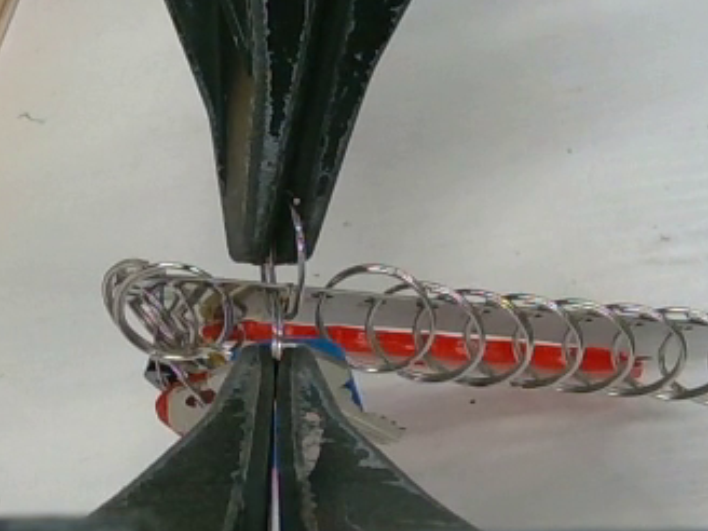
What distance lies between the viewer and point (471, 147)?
28.5 centimetres

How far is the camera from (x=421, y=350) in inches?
6.22

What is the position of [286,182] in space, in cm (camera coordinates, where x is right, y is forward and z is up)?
(-1.1, 13.9, 1.4)

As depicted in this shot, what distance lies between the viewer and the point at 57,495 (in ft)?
0.889

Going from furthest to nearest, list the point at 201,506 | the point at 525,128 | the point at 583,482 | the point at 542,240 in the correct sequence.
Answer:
the point at 525,128 → the point at 542,240 → the point at 583,482 → the point at 201,506

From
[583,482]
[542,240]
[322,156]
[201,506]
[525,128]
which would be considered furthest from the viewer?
[525,128]

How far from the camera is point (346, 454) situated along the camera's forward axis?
9.5cm

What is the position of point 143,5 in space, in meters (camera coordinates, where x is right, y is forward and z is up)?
(-0.096, 0.376, 0.119)

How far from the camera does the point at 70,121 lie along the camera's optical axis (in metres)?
0.354

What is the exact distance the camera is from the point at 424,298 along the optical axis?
0.157 m

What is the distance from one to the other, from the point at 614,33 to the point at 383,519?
0.250 m

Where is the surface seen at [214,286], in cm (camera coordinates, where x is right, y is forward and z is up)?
(-2.6, 15.4, -0.4)

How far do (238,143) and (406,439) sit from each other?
130mm

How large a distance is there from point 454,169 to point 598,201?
0.048 m

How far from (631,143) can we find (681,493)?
0.354 ft

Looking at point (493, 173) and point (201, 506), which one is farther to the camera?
point (493, 173)

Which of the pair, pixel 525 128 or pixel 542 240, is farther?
pixel 525 128

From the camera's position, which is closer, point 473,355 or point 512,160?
point 473,355

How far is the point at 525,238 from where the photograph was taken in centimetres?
26.3

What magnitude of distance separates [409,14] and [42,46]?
7.08 inches

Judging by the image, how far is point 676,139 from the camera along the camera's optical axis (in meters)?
0.263

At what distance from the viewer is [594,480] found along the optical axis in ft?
0.737

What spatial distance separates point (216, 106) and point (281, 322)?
0.135ft
